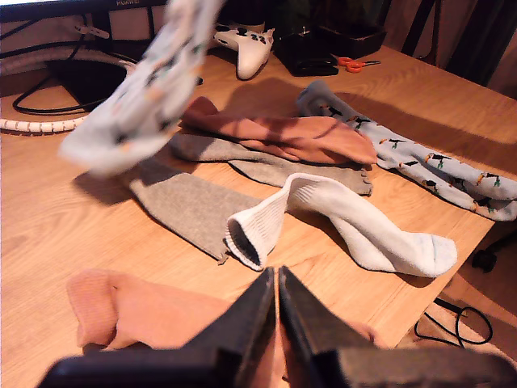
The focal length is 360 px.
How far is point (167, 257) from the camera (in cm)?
32.5
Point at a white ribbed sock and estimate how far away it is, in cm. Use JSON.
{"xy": [380, 246], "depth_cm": 32.7}
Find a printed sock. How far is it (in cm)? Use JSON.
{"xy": [124, 131], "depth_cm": 30.8}
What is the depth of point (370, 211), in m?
0.324
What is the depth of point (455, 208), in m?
0.419
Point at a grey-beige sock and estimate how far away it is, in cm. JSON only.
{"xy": [195, 208], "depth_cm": 36.3}
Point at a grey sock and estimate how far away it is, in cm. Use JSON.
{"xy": [264, 167], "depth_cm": 42.1}
